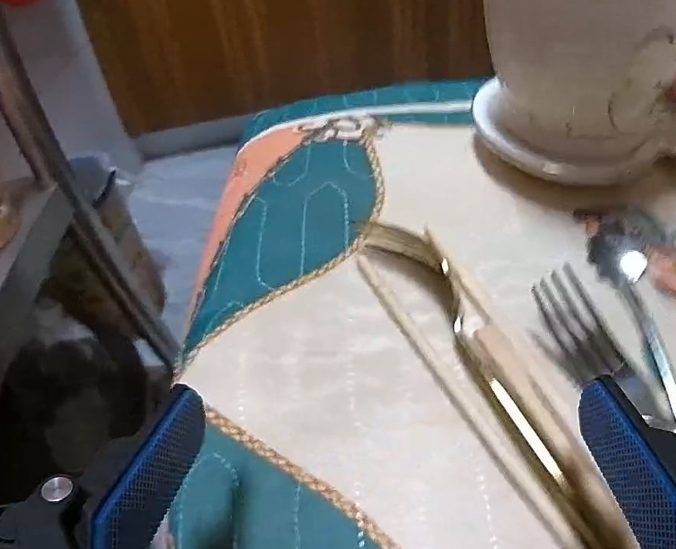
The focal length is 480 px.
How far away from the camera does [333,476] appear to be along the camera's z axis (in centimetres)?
14.1

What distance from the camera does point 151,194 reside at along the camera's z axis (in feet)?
3.743

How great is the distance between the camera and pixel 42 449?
21.22 inches

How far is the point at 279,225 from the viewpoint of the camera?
0.215m

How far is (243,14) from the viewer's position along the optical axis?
0.926 m

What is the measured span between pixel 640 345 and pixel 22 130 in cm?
45.8

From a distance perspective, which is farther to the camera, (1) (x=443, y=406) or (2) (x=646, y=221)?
(2) (x=646, y=221)

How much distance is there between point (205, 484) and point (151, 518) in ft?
0.204

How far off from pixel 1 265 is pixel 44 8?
76.3cm

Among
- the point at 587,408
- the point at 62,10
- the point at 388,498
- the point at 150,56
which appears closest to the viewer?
the point at 587,408

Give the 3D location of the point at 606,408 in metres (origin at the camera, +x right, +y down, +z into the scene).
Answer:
(0.059, 0.031, 0.092)

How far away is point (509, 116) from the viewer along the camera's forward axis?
0.685 ft

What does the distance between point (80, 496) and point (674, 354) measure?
0.614ft

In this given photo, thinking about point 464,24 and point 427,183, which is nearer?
point 427,183

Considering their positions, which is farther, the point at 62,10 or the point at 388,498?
the point at 62,10

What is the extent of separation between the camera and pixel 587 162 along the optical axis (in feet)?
0.624

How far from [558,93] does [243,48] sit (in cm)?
98.5

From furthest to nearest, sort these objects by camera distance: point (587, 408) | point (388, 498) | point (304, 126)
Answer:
point (304, 126), point (388, 498), point (587, 408)

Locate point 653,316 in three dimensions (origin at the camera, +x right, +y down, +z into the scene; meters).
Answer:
(0.122, 0.018, 0.156)

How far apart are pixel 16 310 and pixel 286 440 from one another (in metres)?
0.292

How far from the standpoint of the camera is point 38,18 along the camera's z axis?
2.371 feet

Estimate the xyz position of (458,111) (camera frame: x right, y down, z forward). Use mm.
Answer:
(69, -96, 262)

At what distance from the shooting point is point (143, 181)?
1.183 metres
